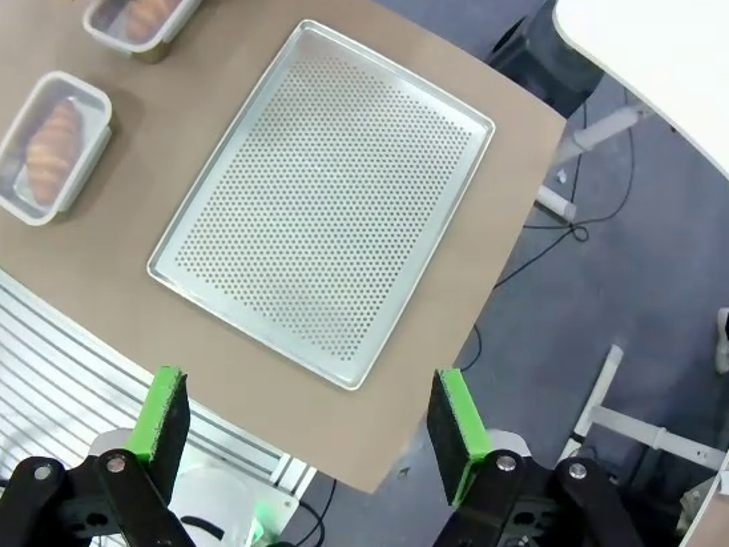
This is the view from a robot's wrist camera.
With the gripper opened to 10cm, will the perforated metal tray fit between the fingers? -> Nope
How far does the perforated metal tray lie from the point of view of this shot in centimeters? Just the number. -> 61.0
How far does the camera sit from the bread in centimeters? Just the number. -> 57.4
